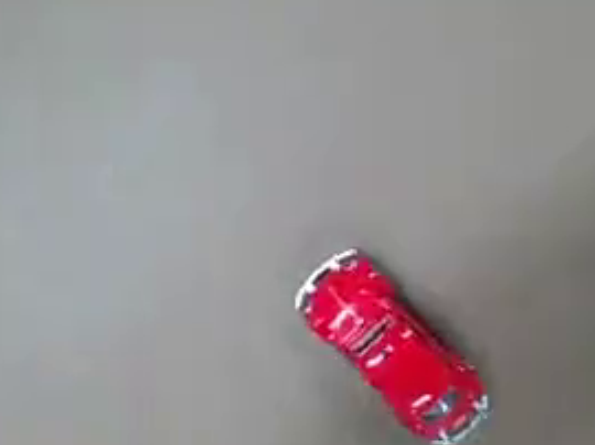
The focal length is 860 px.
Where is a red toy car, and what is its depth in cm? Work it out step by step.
Position in the image: (351, 307)
Edge pixels: (316, 269), (472, 428)
Span in pixels = sqrt((472 - 316)^2 + (428 - 269)^2) = 223 px
Real span: about 11.6 cm
Depth = focal length * real span / span in pixels = 860 * 11.6 / 223 = 44.7 cm
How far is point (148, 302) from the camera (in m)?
0.462
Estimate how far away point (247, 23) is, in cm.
43.2
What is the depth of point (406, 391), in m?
0.432
